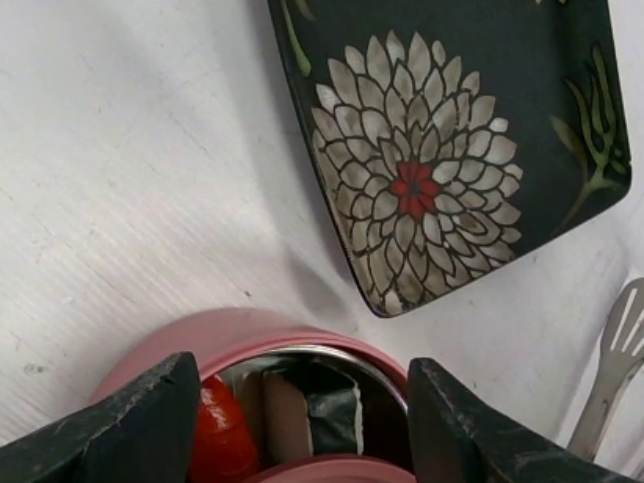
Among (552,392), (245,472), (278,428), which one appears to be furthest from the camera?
(552,392)

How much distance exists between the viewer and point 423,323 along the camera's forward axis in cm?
32.1

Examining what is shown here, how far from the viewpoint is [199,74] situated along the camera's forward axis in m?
0.259

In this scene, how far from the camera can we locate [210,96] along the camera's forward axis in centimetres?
26.2

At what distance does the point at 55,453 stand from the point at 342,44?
0.757 ft

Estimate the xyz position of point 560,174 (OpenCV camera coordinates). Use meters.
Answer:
(0.132, -0.037, 0.345)

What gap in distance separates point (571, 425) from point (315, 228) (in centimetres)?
22.5

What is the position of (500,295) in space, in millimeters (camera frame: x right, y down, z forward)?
(101, 31, 347)

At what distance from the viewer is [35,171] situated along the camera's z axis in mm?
231

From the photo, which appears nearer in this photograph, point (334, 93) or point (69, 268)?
point (69, 268)

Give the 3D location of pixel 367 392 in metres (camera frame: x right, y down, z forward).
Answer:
(0.019, 0.062, 0.246)

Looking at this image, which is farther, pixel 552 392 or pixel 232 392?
pixel 552 392

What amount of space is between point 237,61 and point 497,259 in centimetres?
15.7

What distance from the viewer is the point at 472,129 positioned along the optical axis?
1.046ft

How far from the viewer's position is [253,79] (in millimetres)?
270

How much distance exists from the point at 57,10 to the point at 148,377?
0.168 m

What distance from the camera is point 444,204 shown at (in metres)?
0.311

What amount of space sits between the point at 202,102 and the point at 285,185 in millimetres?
50

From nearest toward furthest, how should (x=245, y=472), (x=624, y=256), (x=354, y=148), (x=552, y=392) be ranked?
(x=245, y=472) → (x=354, y=148) → (x=552, y=392) → (x=624, y=256)

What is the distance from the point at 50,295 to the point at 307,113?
4.90 inches

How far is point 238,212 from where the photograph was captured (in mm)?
270

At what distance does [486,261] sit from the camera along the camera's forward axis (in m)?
0.310

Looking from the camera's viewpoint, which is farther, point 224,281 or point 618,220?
point 618,220
